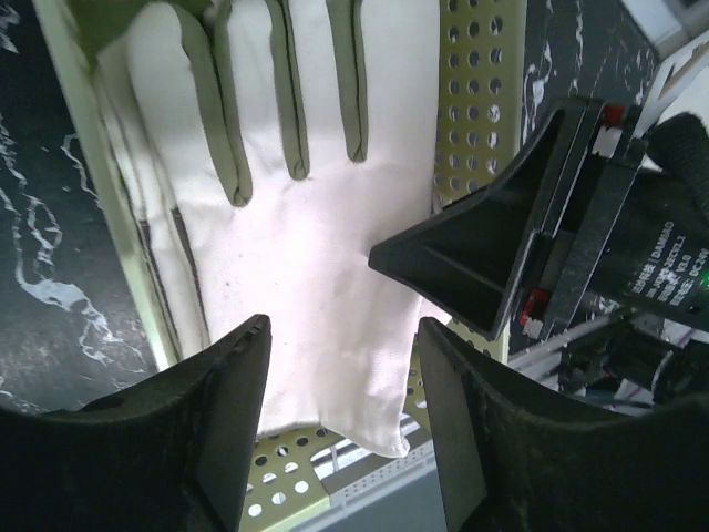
[request] Between the surface at (299, 206) and the surface at (701, 205), how far is it?
[A] 16.9 cm
[B] 5.5 cm
[C] 9.6 cm
[D] 29.7 cm
[reply] A
[request] What's the 3D distance the surface at (559, 63) to the surface at (151, 435)?
[A] 20.8 cm
[B] 40.4 cm
[reply] B
[request] Which is closer to the camera if you compare the surface at (506, 439) and the surface at (299, 206)?
[A] the surface at (506, 439)
[B] the surface at (299, 206)
[reply] A
[request] From this vantage point, how far off is the surface at (559, 63)?
[A] 35.3 cm
[B] 71.3 cm
[reply] A
[request] From the camera's point of view, is the surface at (151, 435) or the surface at (18, 368) farther away?
[A] the surface at (18, 368)
[B] the surface at (151, 435)
[reply] A
